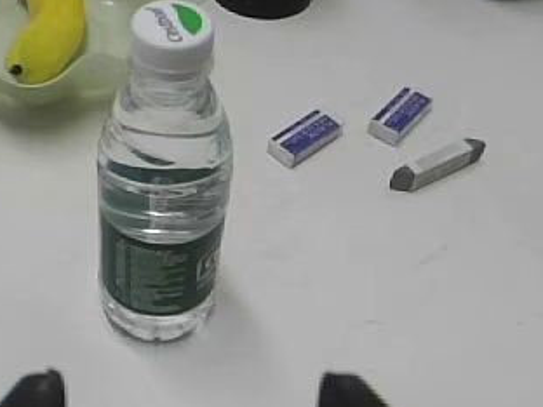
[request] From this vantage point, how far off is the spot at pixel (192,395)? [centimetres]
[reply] Around 40.1 cm.
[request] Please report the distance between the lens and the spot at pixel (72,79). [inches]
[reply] Depth: 19.2 in.
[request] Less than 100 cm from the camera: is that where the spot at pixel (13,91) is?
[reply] Yes.
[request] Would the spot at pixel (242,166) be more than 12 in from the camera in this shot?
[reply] Yes.
